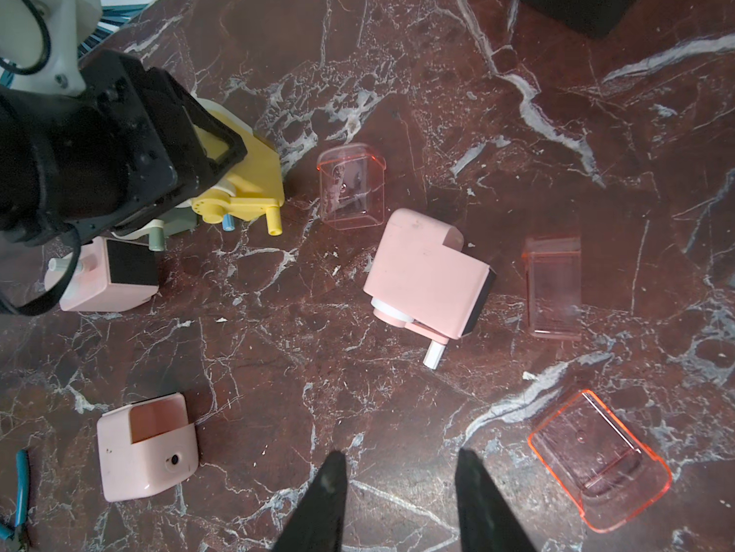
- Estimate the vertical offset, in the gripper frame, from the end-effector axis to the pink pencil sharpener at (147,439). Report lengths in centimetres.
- Down: 17.0 centimetres.
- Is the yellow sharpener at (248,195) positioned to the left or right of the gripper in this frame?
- Left.
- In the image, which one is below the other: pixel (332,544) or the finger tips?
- Pixel (332,544).
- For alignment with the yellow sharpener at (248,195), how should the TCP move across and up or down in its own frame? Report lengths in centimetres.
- Left: 12.4 centimetres / up: 2.4 centimetres.
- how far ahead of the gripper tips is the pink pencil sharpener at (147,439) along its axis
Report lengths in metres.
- 0.145 metres.
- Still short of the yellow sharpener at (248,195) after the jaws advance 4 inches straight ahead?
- Yes.
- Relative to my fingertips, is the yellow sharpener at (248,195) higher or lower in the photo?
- Higher.
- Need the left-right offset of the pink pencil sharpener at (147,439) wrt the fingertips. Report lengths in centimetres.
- Left: 23.2 centimetres.
